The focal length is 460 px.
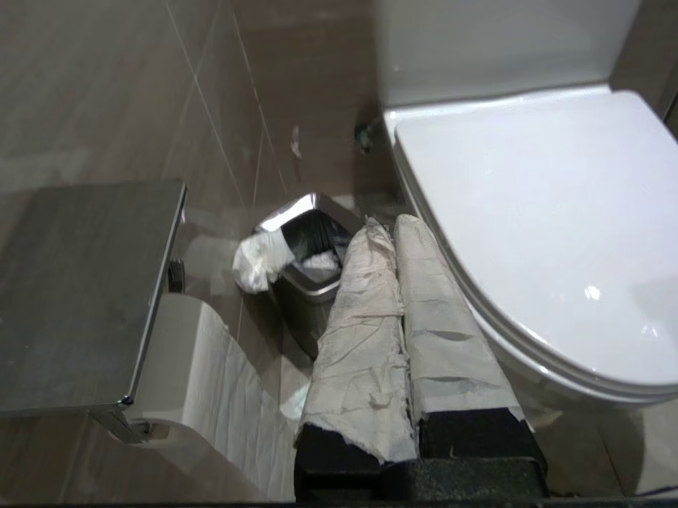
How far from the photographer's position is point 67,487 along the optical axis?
1.039 ft

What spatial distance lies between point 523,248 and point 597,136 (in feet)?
0.824

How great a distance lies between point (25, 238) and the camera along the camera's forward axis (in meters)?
0.284

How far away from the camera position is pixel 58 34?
0.354 metres

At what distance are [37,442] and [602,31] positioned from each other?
88.2 centimetres

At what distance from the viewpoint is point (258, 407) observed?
46.0 cm

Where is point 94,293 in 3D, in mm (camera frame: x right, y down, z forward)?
(-136, 22, 255)

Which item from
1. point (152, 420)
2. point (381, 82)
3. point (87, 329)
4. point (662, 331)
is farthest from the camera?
point (381, 82)

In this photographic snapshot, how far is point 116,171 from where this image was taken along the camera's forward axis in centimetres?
41.2

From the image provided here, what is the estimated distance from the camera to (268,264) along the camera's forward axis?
76.3 centimetres

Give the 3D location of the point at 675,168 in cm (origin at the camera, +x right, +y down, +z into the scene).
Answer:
(45.0, -11.5, 60.7)

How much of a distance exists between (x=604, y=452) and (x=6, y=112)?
93.1 cm

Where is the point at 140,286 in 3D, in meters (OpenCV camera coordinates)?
(-0.110, 0.018, 0.255)

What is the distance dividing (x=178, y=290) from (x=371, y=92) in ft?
2.692

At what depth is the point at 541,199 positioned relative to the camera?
59.7 cm

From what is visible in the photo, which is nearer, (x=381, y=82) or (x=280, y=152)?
(x=381, y=82)

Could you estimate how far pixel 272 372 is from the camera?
88.1cm

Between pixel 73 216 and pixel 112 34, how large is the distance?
0.774ft

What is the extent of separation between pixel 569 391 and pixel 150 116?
1.753 feet

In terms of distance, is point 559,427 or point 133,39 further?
point 559,427

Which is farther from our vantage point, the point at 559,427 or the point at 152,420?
the point at 559,427

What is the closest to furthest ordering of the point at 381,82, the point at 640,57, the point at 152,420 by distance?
the point at 152,420, the point at 381,82, the point at 640,57

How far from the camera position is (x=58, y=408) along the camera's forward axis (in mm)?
215
